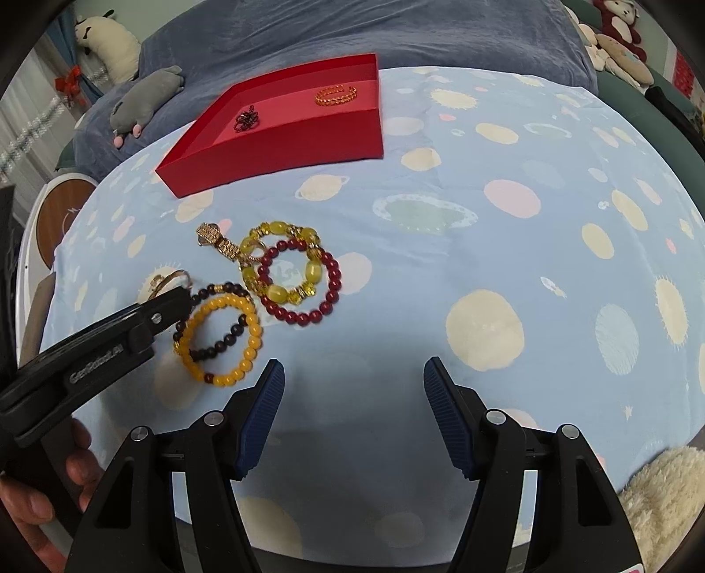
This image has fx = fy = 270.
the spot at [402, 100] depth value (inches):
10.8
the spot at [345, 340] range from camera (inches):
5.9
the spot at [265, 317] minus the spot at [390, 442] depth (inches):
1.7
